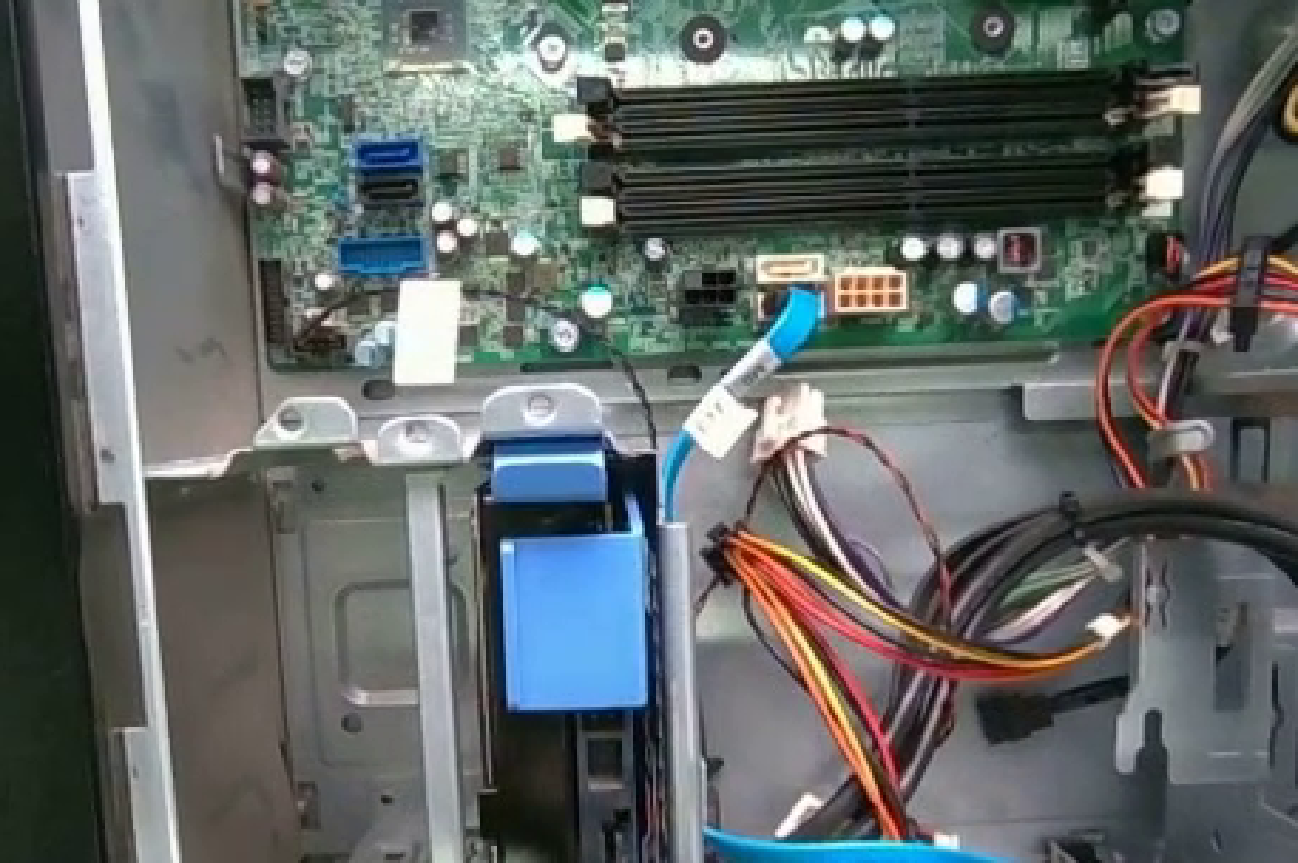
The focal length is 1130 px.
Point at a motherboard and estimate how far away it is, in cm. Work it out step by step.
Pixel: (617, 103)
Endpoints: (248, 122), (1177, 122)
Size in pixels = 1177 − 248 = 929 px
True size ≈ 23.7 cm
Distance from the camera = focal length × true size ÷ size in pixels = 1130 × 23.7 ÷ 929 = 28.8 cm
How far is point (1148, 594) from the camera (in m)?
0.269
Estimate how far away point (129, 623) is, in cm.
16.1
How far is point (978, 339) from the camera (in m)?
0.303
